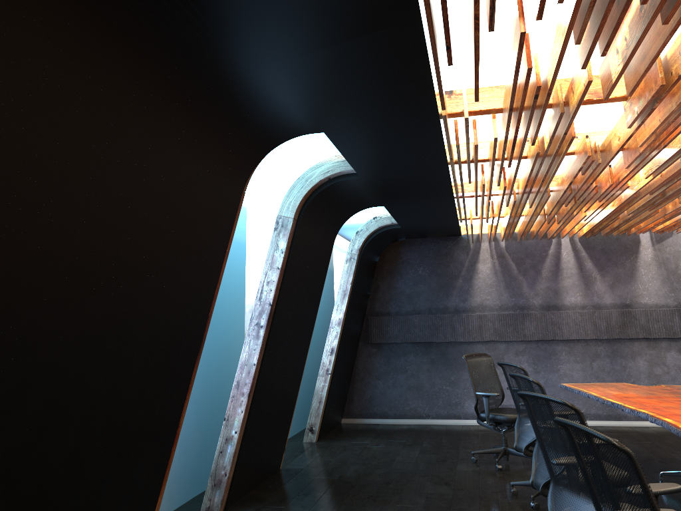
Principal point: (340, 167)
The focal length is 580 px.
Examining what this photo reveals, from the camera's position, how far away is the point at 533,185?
5.85 meters

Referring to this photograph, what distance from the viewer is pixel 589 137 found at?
533 centimetres

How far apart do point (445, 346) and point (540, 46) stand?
6.78 meters

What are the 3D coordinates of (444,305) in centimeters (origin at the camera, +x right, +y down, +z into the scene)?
(178, 236, 1000)

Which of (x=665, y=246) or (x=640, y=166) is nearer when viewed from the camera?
(x=640, y=166)

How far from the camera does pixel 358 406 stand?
990 centimetres

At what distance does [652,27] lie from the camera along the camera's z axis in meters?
3.00

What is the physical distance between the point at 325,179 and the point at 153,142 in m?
2.76

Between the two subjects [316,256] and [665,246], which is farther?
[665,246]

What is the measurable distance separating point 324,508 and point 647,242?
22.8ft

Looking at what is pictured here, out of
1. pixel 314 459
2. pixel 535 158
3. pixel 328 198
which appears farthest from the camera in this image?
pixel 314 459

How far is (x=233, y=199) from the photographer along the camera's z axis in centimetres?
433

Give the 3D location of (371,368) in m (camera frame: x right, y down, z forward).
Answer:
(0.53, 3.44, 10.02)

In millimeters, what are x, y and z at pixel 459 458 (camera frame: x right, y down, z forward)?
(1457, 3559, 7157)

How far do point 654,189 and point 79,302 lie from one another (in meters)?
5.76

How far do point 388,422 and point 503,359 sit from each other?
2175mm

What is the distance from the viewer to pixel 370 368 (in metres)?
10.0

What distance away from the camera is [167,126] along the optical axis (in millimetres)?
3298

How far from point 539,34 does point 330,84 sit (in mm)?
1622

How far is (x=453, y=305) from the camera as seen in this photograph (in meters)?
9.97

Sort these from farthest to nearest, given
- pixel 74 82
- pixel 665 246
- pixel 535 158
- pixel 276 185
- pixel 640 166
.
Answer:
pixel 665 246 → pixel 276 185 → pixel 640 166 → pixel 535 158 → pixel 74 82

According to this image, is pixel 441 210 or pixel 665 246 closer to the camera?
pixel 441 210

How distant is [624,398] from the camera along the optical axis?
595 centimetres
